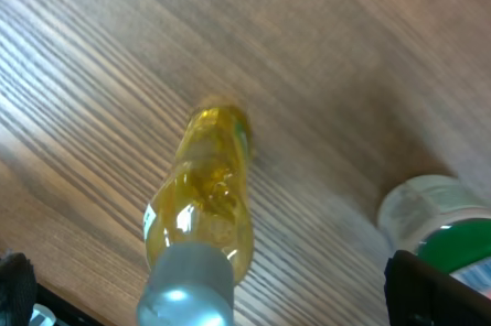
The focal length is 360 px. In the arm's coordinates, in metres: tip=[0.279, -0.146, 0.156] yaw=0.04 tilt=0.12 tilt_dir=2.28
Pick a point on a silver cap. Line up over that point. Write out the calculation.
Silver cap: at (184, 306)
Where the gripper would land: (220, 177)
Error right in the image: about -0.008 m
Error up in the image: about -0.018 m
Image right, in the arm's axes = (cos(yaw), sin(yaw)) = (cos(0.04), sin(0.04)) = (0.999, 0.040)
Image up, in the arm's axes = (-sin(yaw), cos(yaw)) = (-0.040, 0.999)
Move = error right * image right + error up * image up = -0.008 * (0.999, 0.040) + (-0.018) * (-0.040, 0.999) = (-0.007, -0.018) m
Target = tip + move = (0.279, -0.146) + (-0.007, -0.018) = (0.272, -0.164) m
Length of the move = sqrt((-0.007)^2 + (-0.018)^2) = 0.019 m
Lined up before moving (within 0.02 m)? 0.019 < 0.02, so yes
